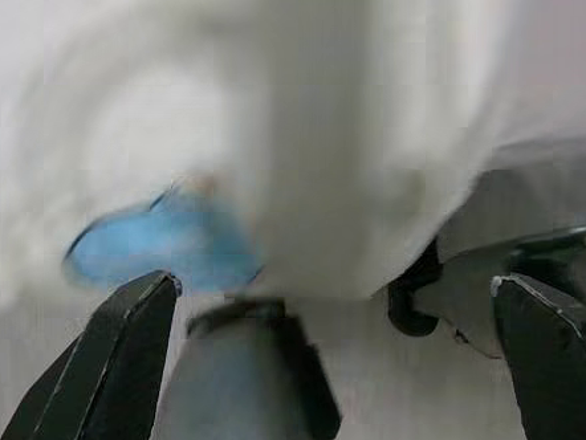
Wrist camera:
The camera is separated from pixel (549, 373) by 9cm.
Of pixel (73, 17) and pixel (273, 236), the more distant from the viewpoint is pixel (273, 236).
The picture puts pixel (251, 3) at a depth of 17cm.
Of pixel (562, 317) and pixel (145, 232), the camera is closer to pixel (562, 317).
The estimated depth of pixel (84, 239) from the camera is 20cm.
